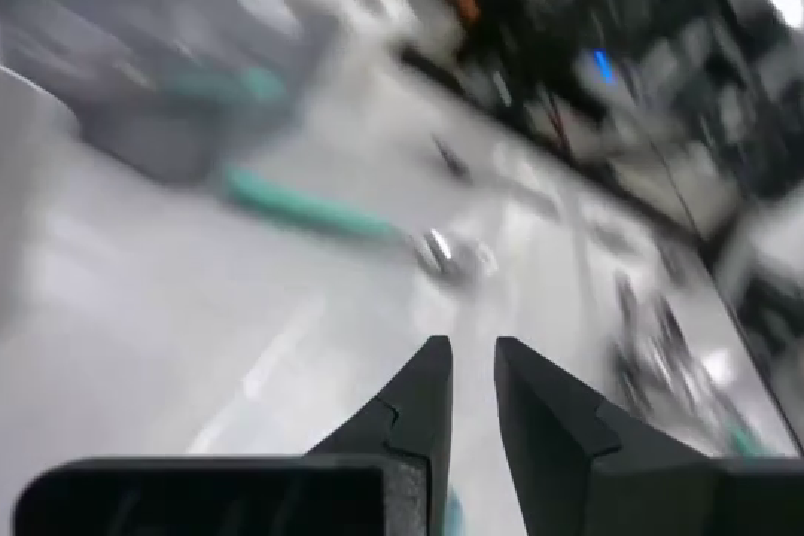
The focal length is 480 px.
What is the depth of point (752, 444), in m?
0.361
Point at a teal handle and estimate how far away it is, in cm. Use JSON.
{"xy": [264, 195], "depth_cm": 28.7}
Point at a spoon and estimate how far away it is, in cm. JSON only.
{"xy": [454, 259], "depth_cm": 34.3}
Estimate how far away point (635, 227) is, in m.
0.575
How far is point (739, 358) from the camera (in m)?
0.459
